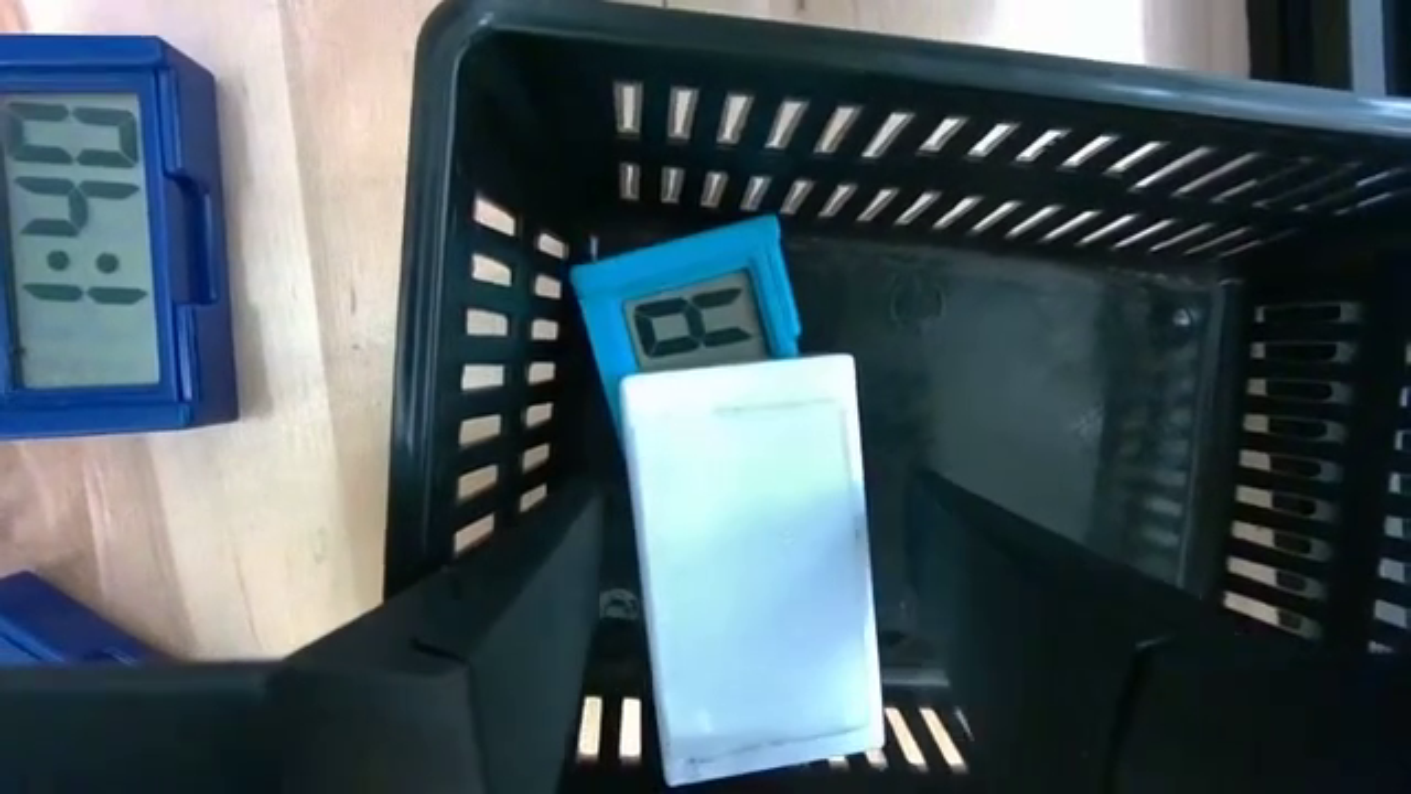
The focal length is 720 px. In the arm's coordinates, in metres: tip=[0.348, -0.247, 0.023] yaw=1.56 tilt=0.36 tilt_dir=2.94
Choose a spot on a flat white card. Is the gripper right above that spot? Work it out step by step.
Flat white card: pixel (748, 561)
Where the gripper would land: (771, 517)
Gap right in the image ≈ -0.005 m
Gap up in the image ≈ -0.004 m
Image right, in the arm's axes = (cos(yaw), sin(yaw)) = (cos(1.56), sin(1.56)) = (0.011, 1.000)
Image up, in the arm's axes = (-sin(yaw), cos(yaw)) = (-1.000, 0.011)
Move = gap right · image right + gap up · image up = -0.005 · (0.011, 1.000) + (-0.004) · (-1.000, 0.011) = (0.004, -0.005) m
New position = tip + move = (0.348, -0.247) + (0.004, -0.005) = (0.352, -0.252) m
Length of the move = √(0.004² + (-0.005)²) = 0.006 m
Lined up (within 0.02 m)? 0.006 < 0.02, so yes
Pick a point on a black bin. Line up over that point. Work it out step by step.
Black bin: pixel (1059, 331)
Where the gripper would land: (771, 517)
Gap right in the image ≈ 0.060 m
Gap up in the image ≈ 0.031 m
Image right, in the arm's axes = (cos(yaw), sin(yaw)) = (cos(1.56), sin(1.56)) = (0.011, 1.000)
Image up, in the arm's axes = (-sin(yaw), cos(yaw)) = (-1.000, 0.011)
Move = gap right · image right + gap up · image up = 0.060 · (0.011, 1.000) + 0.031 · (-1.000, 0.011) = (-0.030, 0.060) m
New position = tip + move = (0.348, -0.247) + (-0.030, 0.060) = (0.318, -0.187) m
Length of the move = √((-0.030)² + 0.060²) = 0.067 m
Already lined up (within 0.02 m)? 0.067 ≥ 0.02, so no
